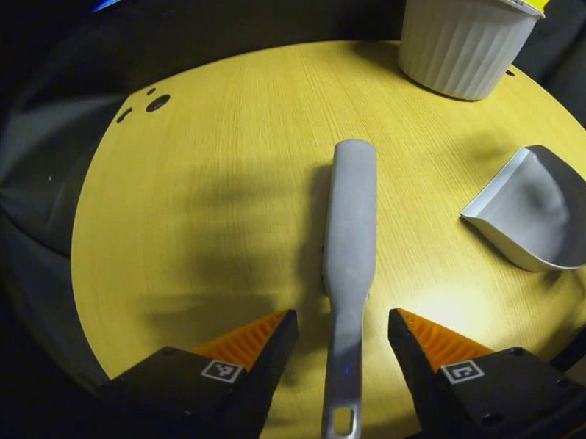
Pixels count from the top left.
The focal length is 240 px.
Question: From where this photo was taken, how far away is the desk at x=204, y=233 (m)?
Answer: 0.211 m

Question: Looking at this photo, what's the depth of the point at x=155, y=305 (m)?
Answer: 0.193 m

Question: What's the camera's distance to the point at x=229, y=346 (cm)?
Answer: 9.6 cm

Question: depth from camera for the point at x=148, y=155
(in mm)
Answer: 261 mm

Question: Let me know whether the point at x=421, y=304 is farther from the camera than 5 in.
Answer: Yes

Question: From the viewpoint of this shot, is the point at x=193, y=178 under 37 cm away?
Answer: Yes

